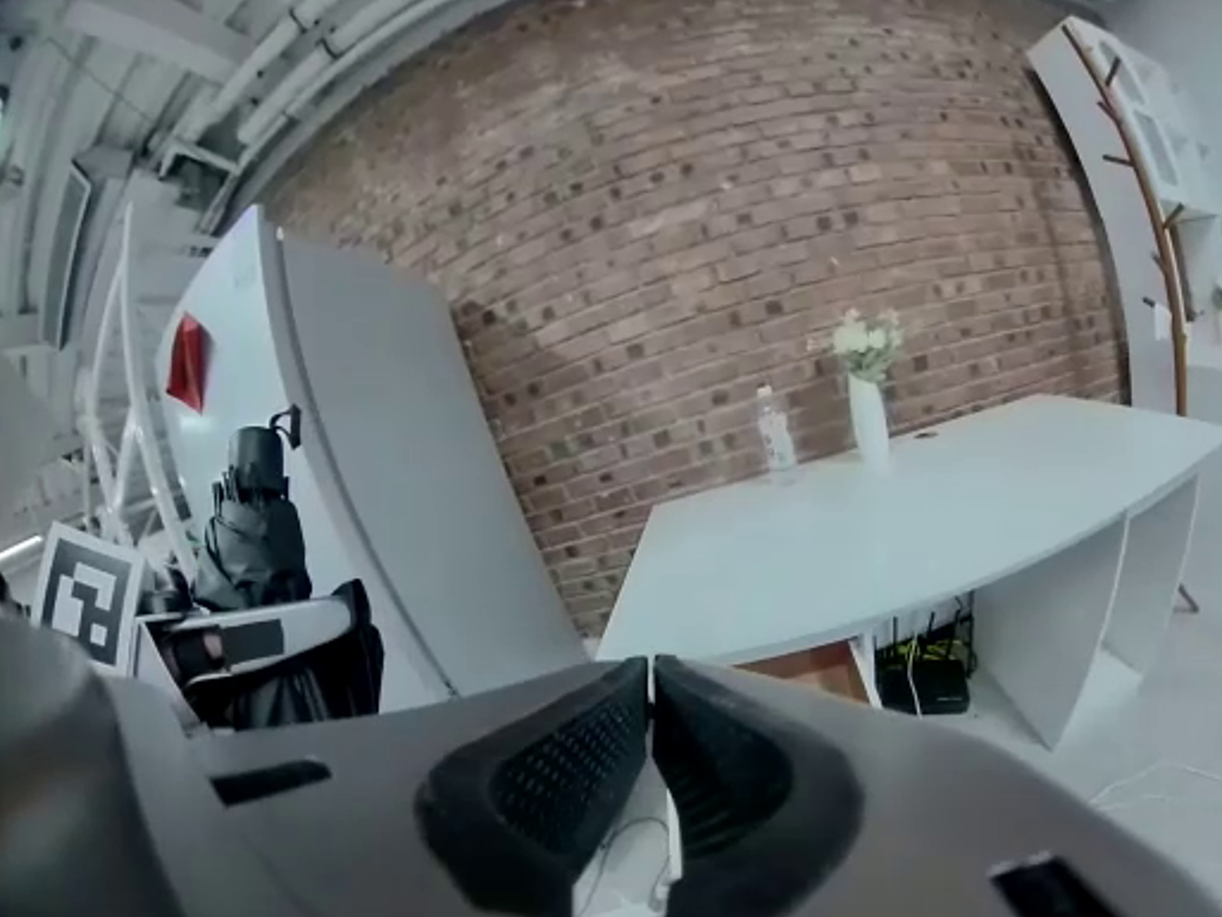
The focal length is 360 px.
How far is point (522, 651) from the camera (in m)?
0.72
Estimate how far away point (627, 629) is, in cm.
45.5
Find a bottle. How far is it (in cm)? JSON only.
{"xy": [777, 429], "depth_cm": 74.4}
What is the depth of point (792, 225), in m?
0.74
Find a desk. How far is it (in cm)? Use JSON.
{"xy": [944, 496], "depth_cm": 49.1}
